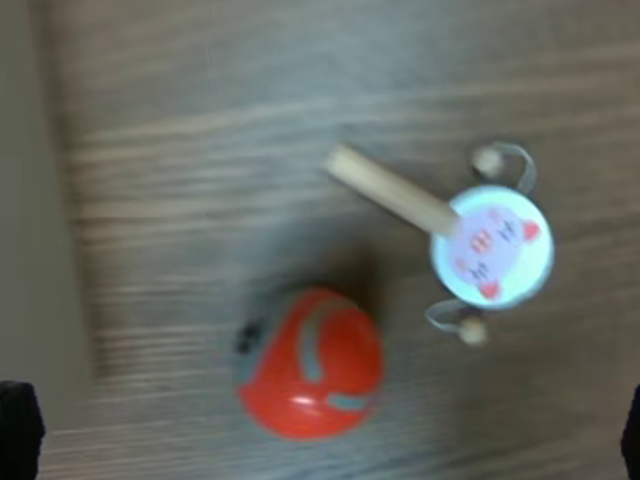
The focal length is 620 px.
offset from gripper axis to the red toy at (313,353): left 4 mm, down 70 mm
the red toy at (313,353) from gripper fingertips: 124 mm
